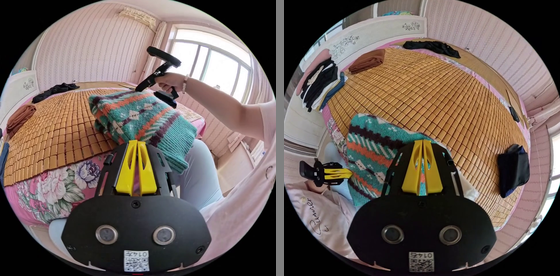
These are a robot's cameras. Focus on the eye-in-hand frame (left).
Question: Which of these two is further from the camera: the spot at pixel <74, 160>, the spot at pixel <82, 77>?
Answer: the spot at pixel <82, 77>

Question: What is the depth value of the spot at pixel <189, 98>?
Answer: 155.4cm

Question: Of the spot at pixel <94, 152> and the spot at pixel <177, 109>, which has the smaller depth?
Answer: the spot at pixel <94, 152>

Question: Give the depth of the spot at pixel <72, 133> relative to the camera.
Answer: 24.8cm

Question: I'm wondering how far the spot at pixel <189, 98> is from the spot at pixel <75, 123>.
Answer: 217.7cm

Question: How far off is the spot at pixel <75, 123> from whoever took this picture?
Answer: 28.5cm

